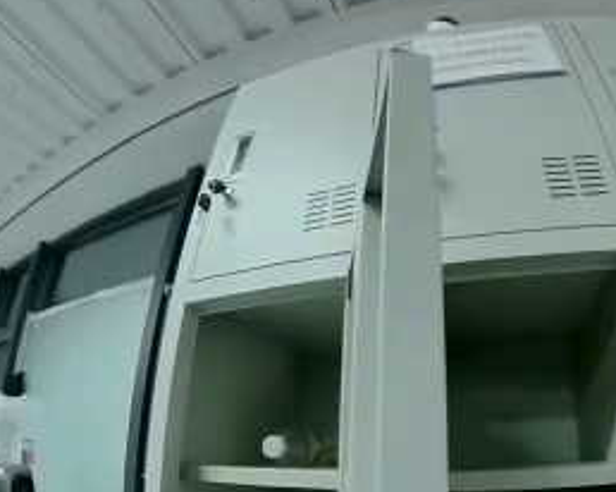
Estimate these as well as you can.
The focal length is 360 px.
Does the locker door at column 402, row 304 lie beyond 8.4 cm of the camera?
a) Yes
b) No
a
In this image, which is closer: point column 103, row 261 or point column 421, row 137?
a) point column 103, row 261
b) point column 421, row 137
b
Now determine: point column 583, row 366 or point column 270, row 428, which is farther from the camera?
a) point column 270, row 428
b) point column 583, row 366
a
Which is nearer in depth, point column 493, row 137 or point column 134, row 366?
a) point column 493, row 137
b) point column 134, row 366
a
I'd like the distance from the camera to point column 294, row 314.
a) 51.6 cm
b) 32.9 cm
a
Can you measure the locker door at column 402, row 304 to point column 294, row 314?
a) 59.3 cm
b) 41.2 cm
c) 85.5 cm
b
